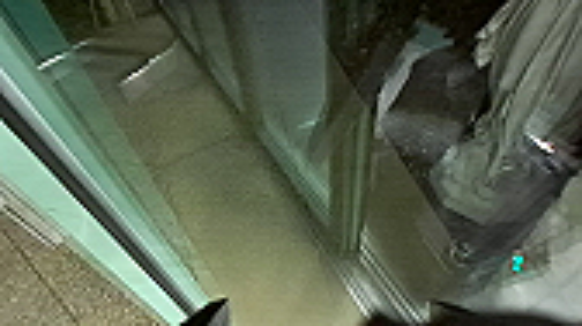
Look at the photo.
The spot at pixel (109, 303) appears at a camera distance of 145 cm.
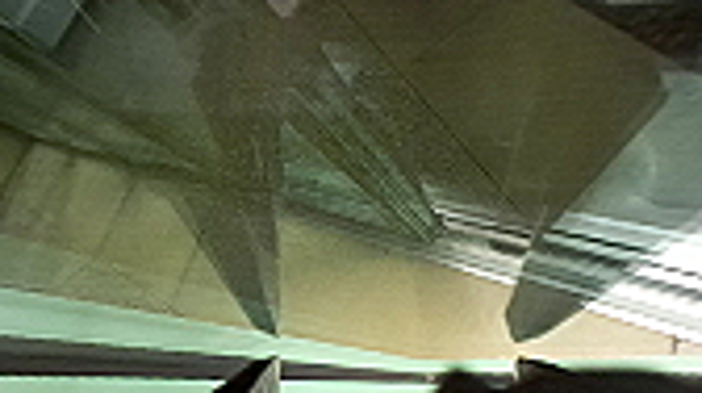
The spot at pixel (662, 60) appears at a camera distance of 14 cm.
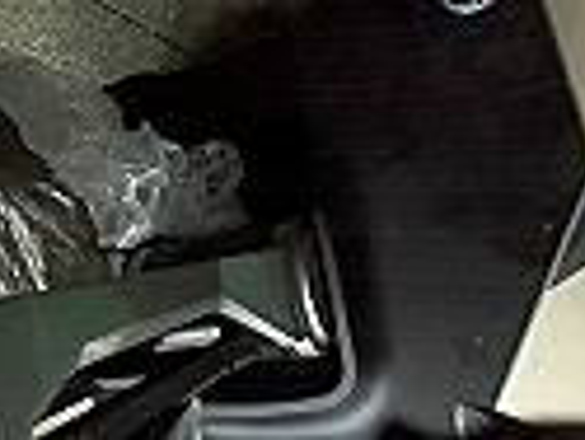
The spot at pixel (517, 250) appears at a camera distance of 37 cm.
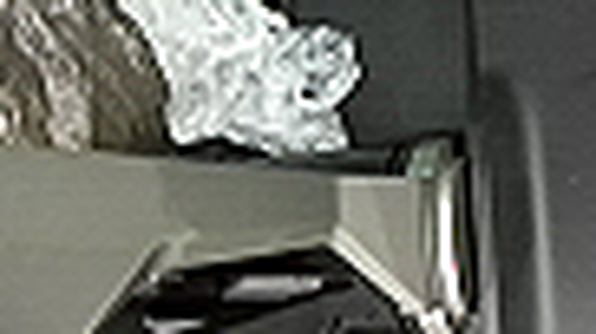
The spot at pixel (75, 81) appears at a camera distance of 31 cm.
